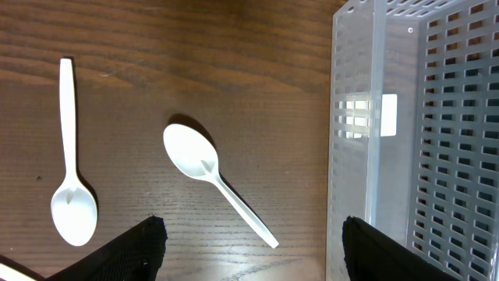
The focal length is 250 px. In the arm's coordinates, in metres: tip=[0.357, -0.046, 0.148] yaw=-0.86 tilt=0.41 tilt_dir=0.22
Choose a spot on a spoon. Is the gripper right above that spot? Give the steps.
Spoon: pixel (191, 151)
Going straight down, the gripper lands at: (218, 160)
Gap right in the picture: about -0.025 m
Gap up in the picture: about 0.009 m
Picture right, in the arm's axes = (cos(yaw), sin(yaw)) = (cos(-0.86), sin(-0.86)) = (0.652, -0.758)
Picture up, in the arm's axes = (-sin(yaw), cos(yaw)) = (0.758, 0.652)
Move = gap right * picture right + gap up * picture up = -0.025 * (0.652, -0.758) + 0.009 * (0.758, 0.652) = (-0.009, 0.025) m
New position = tip + move = (0.357, -0.046) + (-0.009, 0.025) = (0.348, -0.021) m
Distance to move = sqrt((-0.009)^2 + 0.025^2) = 0.027 m
Lined up (within 0.02 m)? 0.027 >= 0.02, so no
